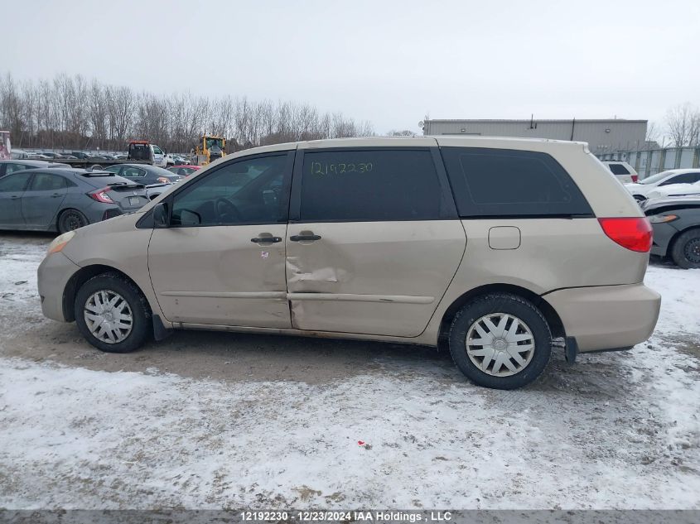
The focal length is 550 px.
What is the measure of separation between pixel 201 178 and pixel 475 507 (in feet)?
10.6

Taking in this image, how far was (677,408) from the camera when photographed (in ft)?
12.3

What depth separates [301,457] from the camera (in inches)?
122

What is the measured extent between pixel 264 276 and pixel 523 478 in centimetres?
233

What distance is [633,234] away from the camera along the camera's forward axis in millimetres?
3764

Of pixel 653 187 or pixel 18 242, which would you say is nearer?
pixel 18 242

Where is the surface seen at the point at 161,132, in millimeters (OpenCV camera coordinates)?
(-25237, -17343, 73438)

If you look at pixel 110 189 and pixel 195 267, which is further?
pixel 110 189

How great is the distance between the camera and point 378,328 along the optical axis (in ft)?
13.7

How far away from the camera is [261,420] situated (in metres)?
3.51

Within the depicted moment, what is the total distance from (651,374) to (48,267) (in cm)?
517

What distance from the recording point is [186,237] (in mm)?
4449

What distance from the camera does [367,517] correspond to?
261 cm

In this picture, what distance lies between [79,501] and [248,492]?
0.84 metres

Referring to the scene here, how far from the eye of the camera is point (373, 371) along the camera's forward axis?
4352mm

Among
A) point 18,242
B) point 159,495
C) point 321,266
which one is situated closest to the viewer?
point 159,495

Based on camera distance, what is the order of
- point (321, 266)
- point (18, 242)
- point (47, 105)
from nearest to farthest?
point (321, 266), point (18, 242), point (47, 105)

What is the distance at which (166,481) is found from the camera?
2.89m

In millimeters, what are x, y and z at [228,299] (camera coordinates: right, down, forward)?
(-980, 300, 4402)

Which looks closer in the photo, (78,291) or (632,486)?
(632,486)

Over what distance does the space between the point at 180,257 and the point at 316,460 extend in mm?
2154

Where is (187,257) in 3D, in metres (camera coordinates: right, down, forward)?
(-1.31, -0.03, 4.42)

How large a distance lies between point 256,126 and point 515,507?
2877 inches
